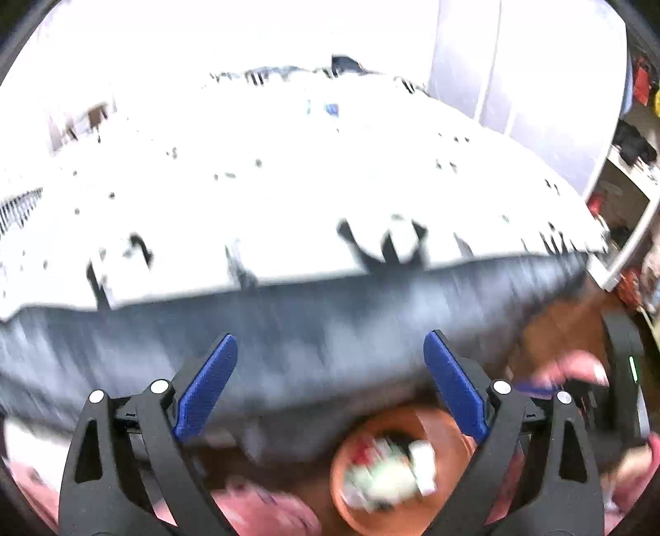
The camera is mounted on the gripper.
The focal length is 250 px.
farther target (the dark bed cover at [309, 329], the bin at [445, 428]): The bin.
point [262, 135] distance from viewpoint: 15.4 in.
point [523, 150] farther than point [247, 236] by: 9.8 in.
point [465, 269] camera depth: 7.9 in.
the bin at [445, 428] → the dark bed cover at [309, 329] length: 14.4 in.
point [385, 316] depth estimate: 7.0 in.
